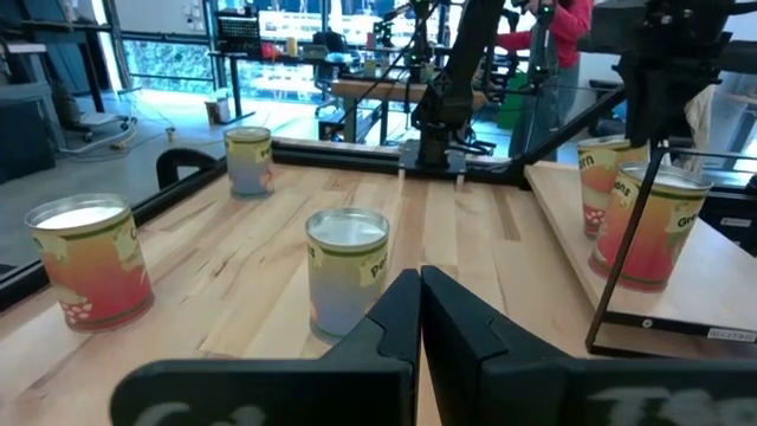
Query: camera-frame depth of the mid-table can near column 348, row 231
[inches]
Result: 11.9 in.
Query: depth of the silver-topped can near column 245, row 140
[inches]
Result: 21.3 in.
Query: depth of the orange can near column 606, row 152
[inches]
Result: 15.0 in.
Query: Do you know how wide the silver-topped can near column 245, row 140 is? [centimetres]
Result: 6.0 cm.
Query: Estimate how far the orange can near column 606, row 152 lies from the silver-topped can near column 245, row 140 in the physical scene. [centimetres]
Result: 44.9 cm.
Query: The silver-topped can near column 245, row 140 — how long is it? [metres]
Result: 0.105 m.
